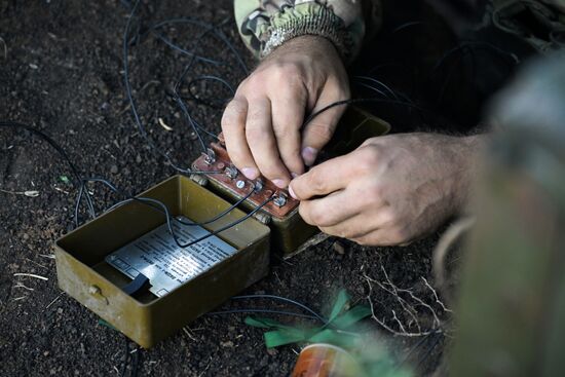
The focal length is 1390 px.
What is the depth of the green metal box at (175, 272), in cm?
131.1
